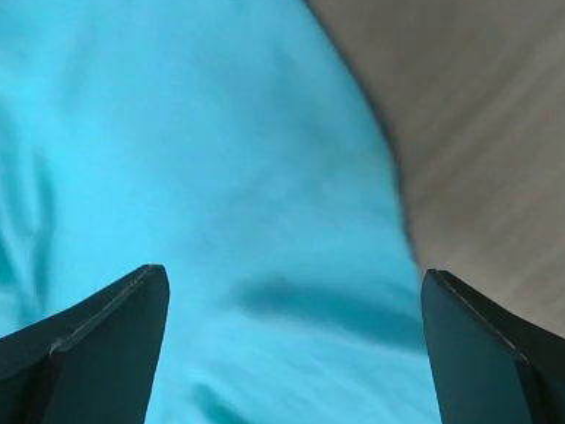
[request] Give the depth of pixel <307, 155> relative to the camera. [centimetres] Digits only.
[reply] 21.9
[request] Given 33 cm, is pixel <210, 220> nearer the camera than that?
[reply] Yes.
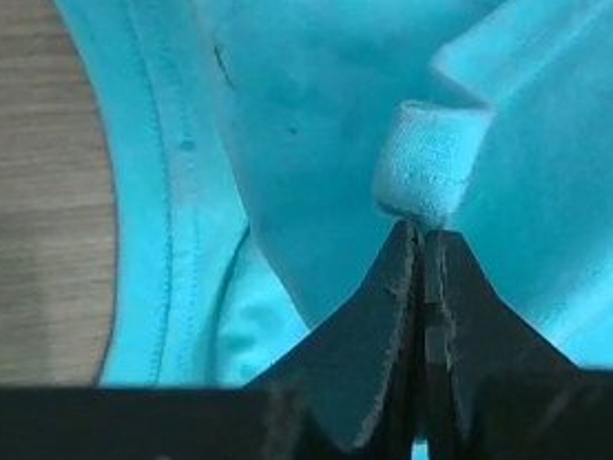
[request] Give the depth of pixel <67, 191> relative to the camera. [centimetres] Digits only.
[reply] 24.1
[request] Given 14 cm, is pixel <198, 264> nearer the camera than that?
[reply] No.
